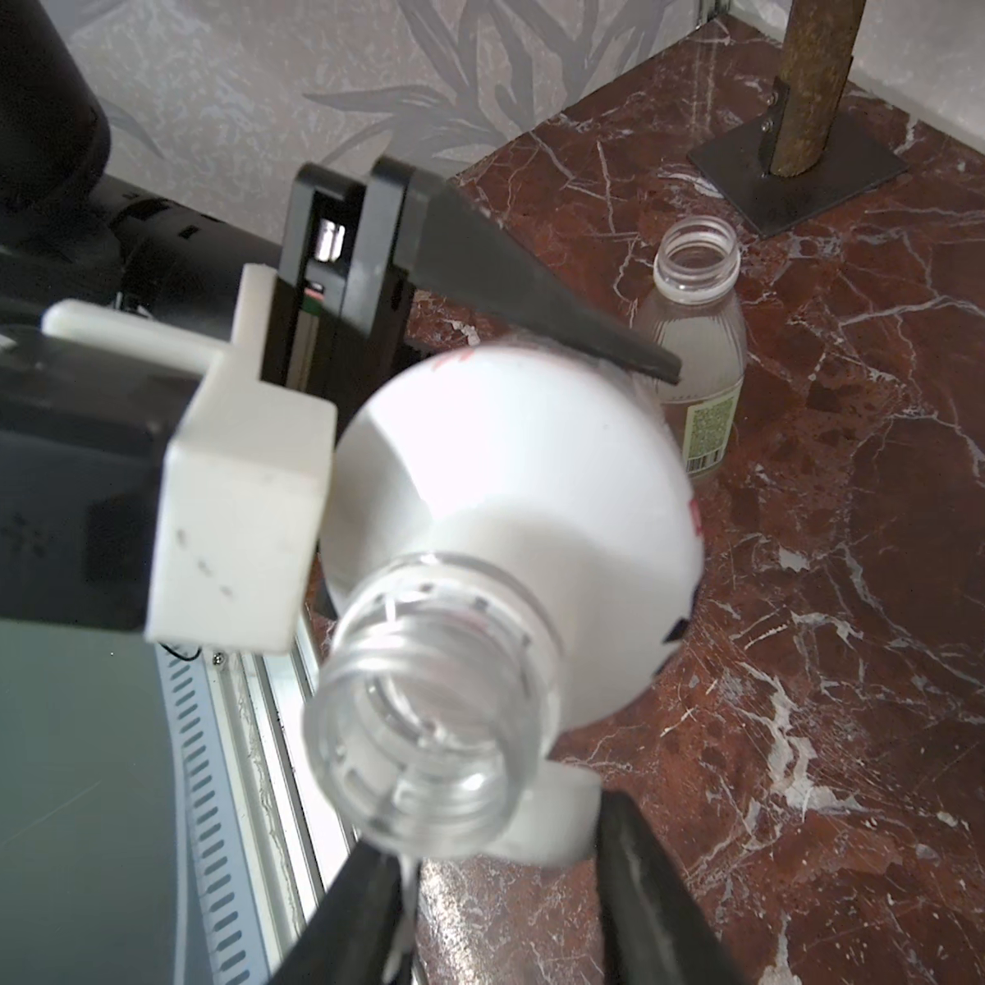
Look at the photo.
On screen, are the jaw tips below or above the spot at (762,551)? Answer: below
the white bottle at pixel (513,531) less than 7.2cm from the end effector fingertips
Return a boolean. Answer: true
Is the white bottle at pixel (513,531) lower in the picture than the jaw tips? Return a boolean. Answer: false
